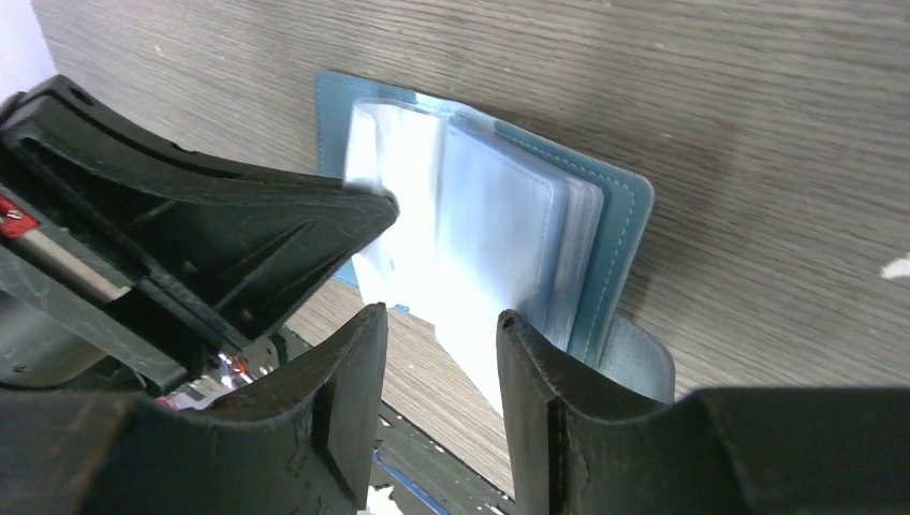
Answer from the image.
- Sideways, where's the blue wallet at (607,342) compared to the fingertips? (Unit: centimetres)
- Right: 5.3 centimetres
